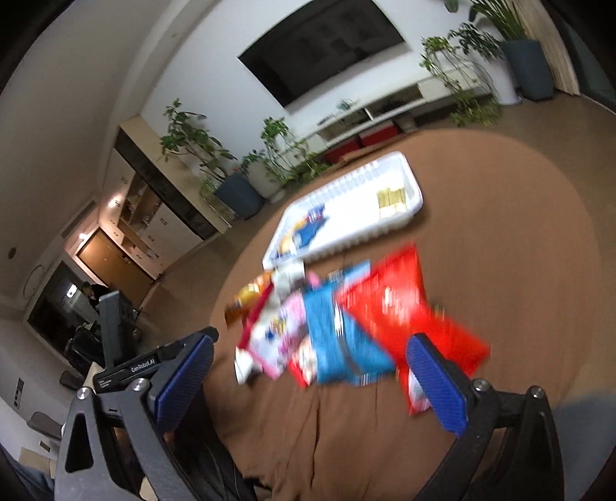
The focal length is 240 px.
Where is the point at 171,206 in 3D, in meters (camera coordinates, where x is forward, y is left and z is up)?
(2.765, 1.872, 0.818)

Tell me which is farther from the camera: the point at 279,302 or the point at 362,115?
the point at 362,115

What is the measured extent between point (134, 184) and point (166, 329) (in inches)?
83.64

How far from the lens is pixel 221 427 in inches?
9.29

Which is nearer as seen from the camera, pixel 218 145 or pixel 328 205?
pixel 328 205

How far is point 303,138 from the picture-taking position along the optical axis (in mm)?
1790

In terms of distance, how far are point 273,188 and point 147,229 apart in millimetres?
2637

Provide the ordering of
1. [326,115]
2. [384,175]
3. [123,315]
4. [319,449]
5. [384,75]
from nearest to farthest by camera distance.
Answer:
[319,449] → [123,315] → [384,175] → [384,75] → [326,115]

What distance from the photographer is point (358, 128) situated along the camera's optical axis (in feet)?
5.484

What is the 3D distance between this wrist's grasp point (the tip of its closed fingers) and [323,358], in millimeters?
91

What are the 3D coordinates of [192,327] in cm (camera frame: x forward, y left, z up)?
(177.8, 97.8, -51.3)

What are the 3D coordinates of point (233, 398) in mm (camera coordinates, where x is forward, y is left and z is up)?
(263, 98, -171)

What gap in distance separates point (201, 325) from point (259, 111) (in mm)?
1964

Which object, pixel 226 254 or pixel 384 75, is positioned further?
pixel 226 254

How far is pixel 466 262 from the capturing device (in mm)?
199

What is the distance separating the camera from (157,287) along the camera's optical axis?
3802 millimetres

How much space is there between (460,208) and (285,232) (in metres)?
0.323

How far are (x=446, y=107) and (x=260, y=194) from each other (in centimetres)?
192.7

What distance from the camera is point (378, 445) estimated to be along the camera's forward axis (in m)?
0.136

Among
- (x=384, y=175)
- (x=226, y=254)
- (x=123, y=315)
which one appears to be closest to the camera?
(x=123, y=315)

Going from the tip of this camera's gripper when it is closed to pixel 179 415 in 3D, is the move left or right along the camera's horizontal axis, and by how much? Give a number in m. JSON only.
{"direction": "left", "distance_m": 0.050}

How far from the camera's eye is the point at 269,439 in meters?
0.192

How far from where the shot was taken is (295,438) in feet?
0.592

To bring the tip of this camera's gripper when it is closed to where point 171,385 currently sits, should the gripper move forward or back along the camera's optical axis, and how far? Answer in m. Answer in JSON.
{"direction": "back", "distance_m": 0.061}

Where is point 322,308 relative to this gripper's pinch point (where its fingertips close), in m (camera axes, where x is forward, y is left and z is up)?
(0.094, -0.012, -0.003)

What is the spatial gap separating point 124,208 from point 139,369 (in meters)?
4.211

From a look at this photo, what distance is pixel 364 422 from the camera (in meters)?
0.159
